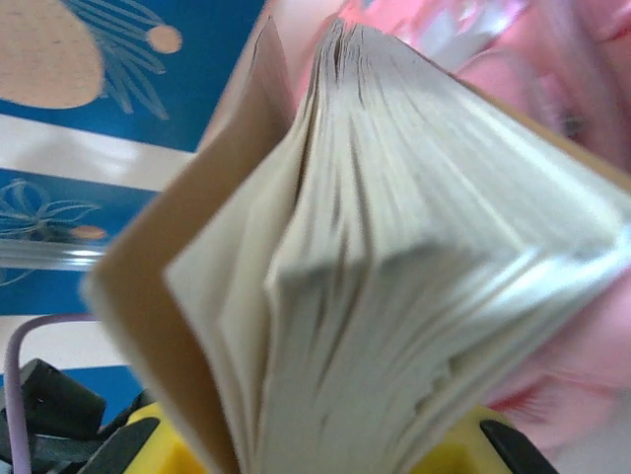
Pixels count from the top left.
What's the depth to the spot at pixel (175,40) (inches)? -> 17.5
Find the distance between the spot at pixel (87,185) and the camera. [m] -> 0.650
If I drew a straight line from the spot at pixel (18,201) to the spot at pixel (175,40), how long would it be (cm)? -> 44.3
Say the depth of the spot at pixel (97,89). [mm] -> 486
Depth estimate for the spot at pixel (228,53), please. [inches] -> 18.5
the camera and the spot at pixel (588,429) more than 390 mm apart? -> no
